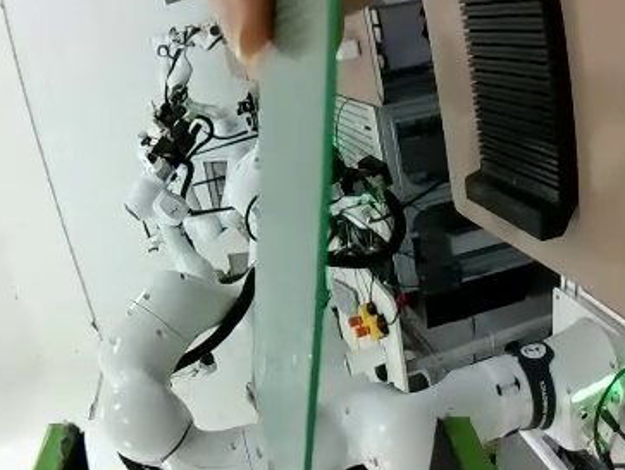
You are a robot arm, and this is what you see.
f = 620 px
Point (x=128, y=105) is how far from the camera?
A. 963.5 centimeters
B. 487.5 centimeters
B.

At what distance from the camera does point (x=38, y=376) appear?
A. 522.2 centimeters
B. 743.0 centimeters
A.

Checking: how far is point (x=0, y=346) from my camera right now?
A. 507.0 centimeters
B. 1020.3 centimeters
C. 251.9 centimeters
A.

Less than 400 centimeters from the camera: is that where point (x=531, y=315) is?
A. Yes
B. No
A.

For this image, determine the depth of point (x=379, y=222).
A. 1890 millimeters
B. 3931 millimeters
A.

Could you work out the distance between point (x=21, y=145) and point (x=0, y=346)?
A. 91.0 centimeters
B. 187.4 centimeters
B.

